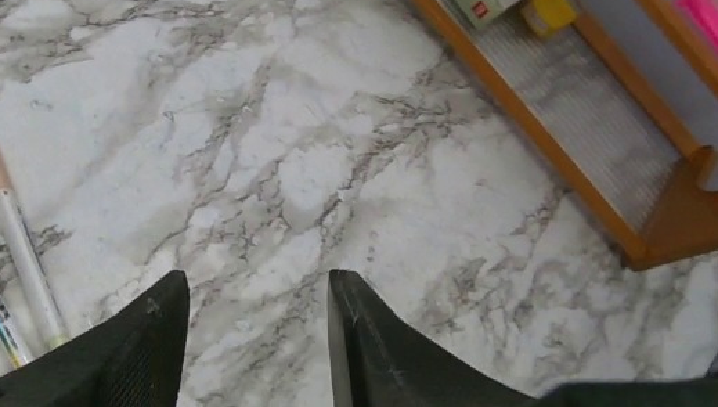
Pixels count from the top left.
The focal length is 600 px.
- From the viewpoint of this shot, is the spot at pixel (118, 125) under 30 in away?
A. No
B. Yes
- B
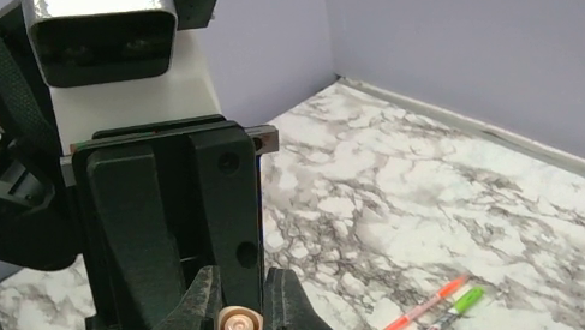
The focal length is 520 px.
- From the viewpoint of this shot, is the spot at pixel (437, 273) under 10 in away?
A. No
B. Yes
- A
